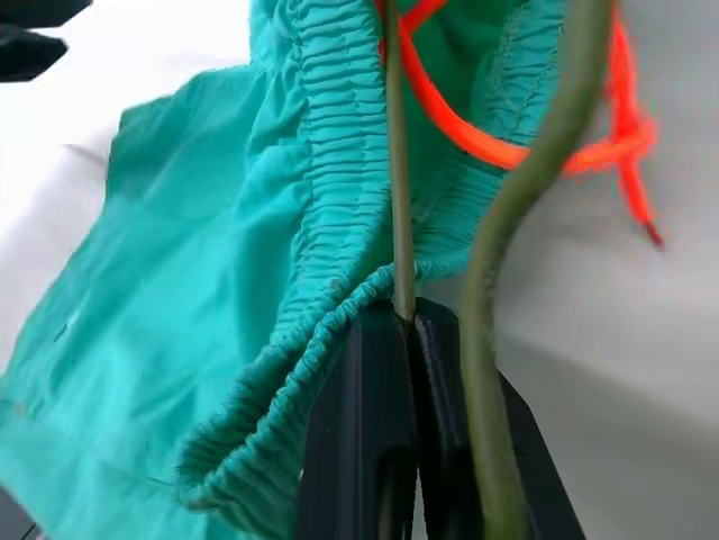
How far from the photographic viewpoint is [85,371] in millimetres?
199

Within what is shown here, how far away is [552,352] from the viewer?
5.33 inches

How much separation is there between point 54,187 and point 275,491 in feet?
1.10

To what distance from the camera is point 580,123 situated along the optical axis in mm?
63

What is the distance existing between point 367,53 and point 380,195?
1.23 inches

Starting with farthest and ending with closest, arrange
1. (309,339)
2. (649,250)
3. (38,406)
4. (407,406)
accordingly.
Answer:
(38,406) → (649,250) → (309,339) → (407,406)

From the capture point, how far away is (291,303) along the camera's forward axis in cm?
9.7

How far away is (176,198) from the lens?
0.764 ft

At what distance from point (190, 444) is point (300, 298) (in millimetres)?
35

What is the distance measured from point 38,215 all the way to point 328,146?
11.92 inches

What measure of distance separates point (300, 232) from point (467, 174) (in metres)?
0.05

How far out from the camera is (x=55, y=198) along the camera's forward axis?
12.39 inches

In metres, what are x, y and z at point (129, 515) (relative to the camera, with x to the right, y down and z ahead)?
(-0.077, 0.084, 0.149)

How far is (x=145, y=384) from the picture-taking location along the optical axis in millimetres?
167

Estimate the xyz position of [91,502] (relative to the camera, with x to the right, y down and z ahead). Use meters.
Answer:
(-0.098, 0.086, 0.161)

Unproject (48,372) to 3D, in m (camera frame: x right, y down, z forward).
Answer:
(-0.151, 0.050, 0.213)

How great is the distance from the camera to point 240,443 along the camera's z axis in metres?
0.08

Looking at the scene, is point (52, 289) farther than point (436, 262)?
Yes

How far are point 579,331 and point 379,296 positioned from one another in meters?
0.08

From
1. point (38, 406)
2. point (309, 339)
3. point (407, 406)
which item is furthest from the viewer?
point (38, 406)

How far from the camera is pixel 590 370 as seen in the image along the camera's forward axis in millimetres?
130

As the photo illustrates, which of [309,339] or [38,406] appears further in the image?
[38,406]

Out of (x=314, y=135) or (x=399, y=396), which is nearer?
(x=399, y=396)
